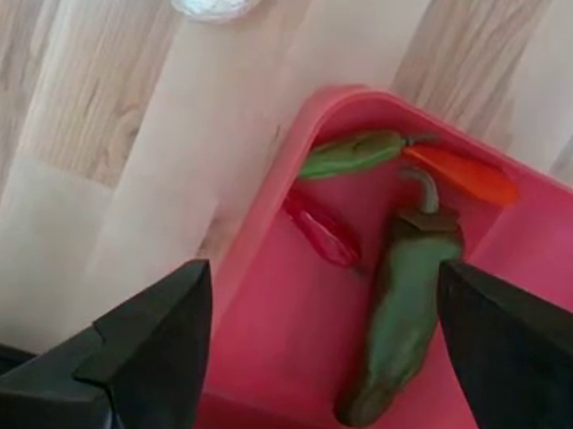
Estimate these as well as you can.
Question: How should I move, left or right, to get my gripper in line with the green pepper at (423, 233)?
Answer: Confirmed: right.

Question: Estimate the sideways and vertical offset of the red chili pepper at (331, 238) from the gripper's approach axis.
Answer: It's 0.01 m to the right and 0.04 m down.

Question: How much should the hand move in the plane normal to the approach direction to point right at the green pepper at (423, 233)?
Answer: The in-plane displacement from the gripper axis to the green pepper at (423, 233) amounts to 0.05 m to the right and 0.03 m down.

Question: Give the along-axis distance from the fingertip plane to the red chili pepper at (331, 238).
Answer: Close to 0.11 m.

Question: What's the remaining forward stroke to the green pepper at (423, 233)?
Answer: 0.10 m from the fingertips.

